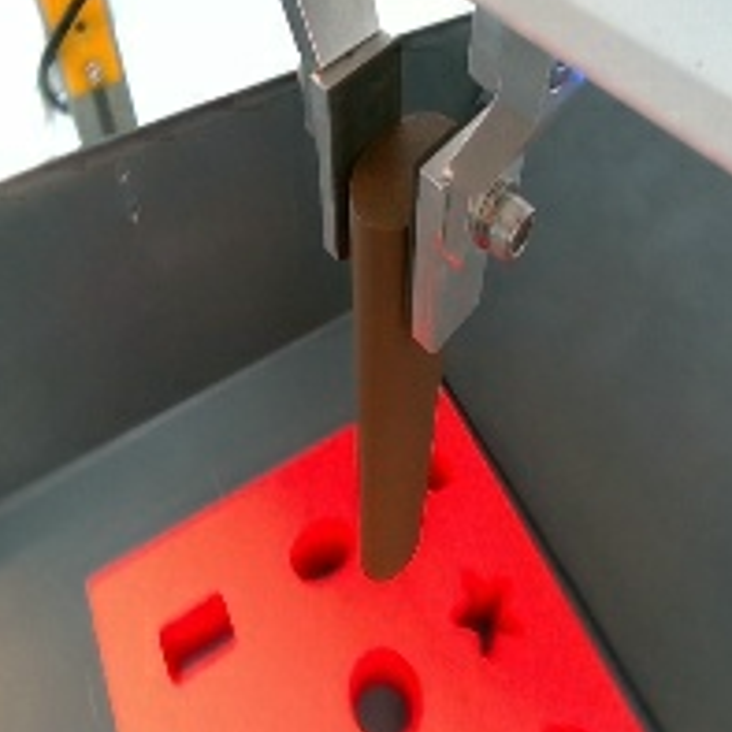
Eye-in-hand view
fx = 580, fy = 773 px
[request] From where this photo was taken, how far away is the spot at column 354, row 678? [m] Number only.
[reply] 0.303
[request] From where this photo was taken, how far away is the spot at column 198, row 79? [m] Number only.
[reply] 0.397
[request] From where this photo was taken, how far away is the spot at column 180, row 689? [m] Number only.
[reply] 0.287
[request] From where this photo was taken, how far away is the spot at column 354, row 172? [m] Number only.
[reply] 0.136
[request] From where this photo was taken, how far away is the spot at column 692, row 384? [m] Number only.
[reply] 0.334
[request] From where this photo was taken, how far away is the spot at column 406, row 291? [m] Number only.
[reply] 0.139
